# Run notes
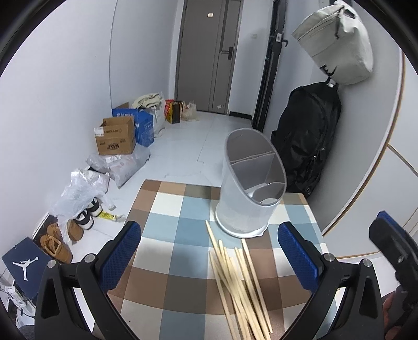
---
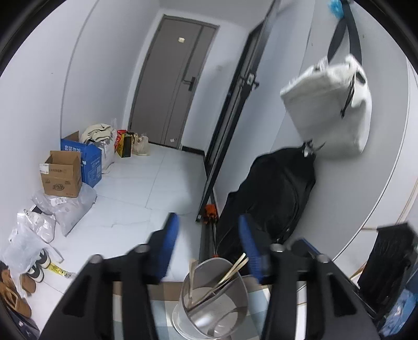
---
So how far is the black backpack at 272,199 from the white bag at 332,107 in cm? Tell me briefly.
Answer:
Approximately 26.9 cm.
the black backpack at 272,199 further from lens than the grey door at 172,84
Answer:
Nope
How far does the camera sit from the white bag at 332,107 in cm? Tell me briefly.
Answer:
Close to 21.7 cm.
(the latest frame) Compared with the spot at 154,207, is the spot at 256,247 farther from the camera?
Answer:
Nope
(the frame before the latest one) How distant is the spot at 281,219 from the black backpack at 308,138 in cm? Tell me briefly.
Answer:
About 23.9 cm, straight-line.
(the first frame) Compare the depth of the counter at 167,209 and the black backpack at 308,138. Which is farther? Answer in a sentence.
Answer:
I'd go with the black backpack.
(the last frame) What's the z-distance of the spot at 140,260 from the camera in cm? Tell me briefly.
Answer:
Depth: 6.8 cm.
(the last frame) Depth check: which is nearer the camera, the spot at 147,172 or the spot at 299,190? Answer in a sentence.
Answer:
The spot at 299,190 is nearer the lens.
